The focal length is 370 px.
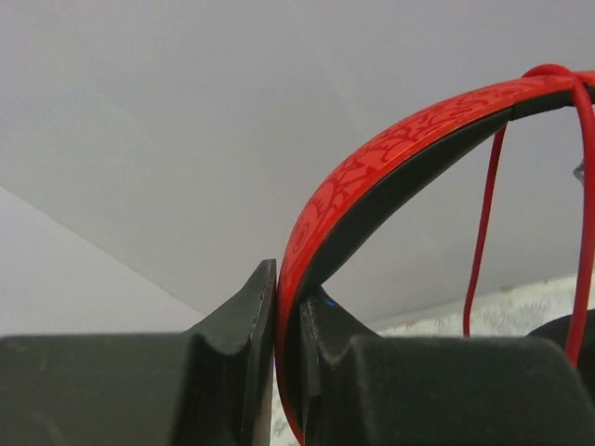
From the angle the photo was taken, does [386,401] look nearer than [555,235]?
Yes

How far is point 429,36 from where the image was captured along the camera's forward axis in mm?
276

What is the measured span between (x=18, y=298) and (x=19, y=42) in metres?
0.259

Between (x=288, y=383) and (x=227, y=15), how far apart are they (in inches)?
10.80

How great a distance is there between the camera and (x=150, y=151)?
37.9 cm

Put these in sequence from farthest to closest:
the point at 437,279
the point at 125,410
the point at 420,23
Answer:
the point at 437,279
the point at 420,23
the point at 125,410

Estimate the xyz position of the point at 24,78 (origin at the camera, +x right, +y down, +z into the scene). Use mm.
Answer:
(-244, -136, 331)

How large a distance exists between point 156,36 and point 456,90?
0.252m

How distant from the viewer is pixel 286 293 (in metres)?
0.105

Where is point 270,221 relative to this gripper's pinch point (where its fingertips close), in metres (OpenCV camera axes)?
(-0.023, -0.024, 0.292)

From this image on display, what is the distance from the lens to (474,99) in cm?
9.7

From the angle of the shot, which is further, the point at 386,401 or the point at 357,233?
the point at 357,233

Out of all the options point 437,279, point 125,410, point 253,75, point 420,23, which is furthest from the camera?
point 437,279

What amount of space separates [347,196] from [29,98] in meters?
0.381

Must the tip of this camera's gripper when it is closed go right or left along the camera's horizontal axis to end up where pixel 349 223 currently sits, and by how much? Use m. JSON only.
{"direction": "right", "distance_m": 0.018}

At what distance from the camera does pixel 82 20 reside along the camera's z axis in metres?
0.291

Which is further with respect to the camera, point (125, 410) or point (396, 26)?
point (396, 26)

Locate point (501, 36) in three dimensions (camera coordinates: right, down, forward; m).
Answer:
(0.159, -0.143, 0.271)

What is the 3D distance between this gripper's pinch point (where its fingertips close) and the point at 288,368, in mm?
47

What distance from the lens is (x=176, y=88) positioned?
32.6 cm

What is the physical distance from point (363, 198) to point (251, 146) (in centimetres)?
28.3

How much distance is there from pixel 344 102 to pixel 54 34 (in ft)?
0.823

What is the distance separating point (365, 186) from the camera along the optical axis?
0.314 ft

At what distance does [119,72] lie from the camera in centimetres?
32.0

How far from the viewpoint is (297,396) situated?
111 mm

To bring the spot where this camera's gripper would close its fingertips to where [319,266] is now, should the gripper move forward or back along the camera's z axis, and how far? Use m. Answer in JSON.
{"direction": "back", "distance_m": 0.045}

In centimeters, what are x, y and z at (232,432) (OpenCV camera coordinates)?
(-1.0, 3.6, 6.4)
